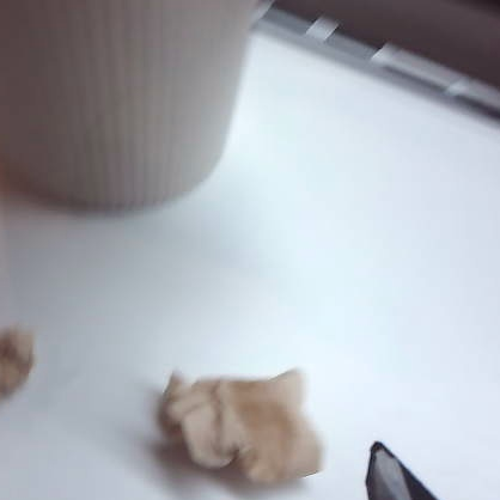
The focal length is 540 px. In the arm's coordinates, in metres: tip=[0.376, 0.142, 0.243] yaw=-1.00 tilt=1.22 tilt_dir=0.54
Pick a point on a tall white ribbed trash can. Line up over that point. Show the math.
Tall white ribbed trash can: pixel (99, 75)
Spot straight below the gripper: below the image
Error right in the image ≈ -0.046 m
Error up in the image ≈ 0.209 m
Image right, in the arm's axes = (cos(yaw), sin(yaw)) = (cos(-1.00), sin(-1.00)) = (0.540, -0.841)
Image up, in the arm's axes = (-sin(yaw), cos(yaw)) = (0.841, 0.540)
Move = error right × image right + error up × image up = -0.046 × (0.540, -0.841) + 0.209 × (0.841, 0.540) = (0.151, 0.152) m
Target = tip + move = (0.376, 0.142) + (0.151, 0.152) = (0.527, 0.294) m
Distance to move = √(0.151² + 0.152²) = 0.214 m
Lined up before moving (within 0.02 m)? 0.214 ≥ 0.02, so no
